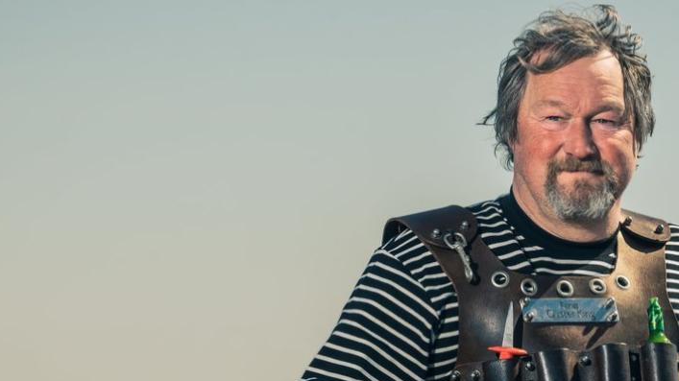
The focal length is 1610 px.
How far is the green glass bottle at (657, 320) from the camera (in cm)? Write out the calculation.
Edges: (651, 297), (661, 343)
True size ≈ 10.6 cm
Apparent size = √((661 - 651)² + (343 - 297)²) = 47 px
Distance from the camera = focal length · true size / apparent size = 1610 · 10.6 / 47 = 363.1 cm
